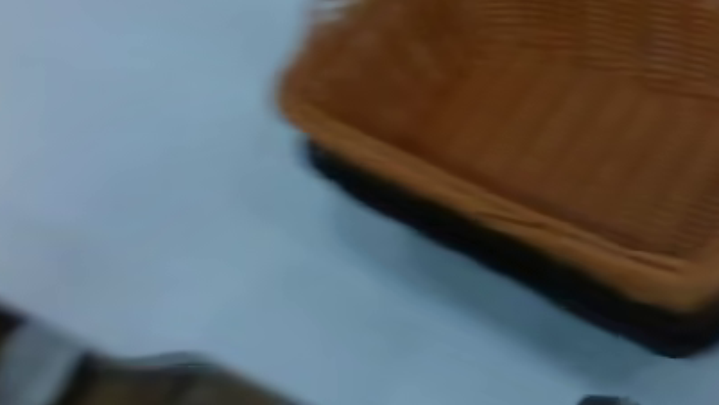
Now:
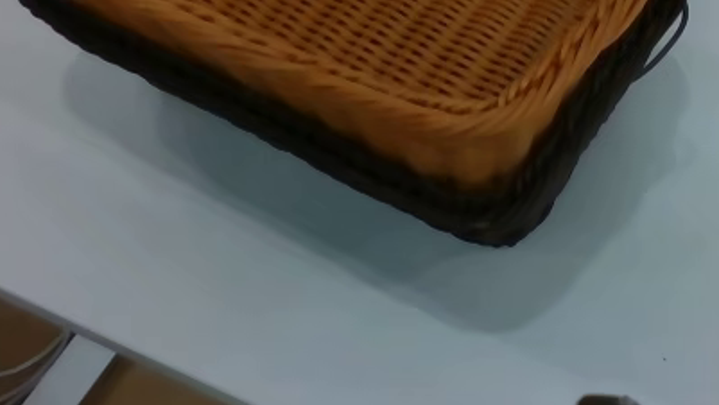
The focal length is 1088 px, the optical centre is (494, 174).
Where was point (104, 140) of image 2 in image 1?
[372, 269]
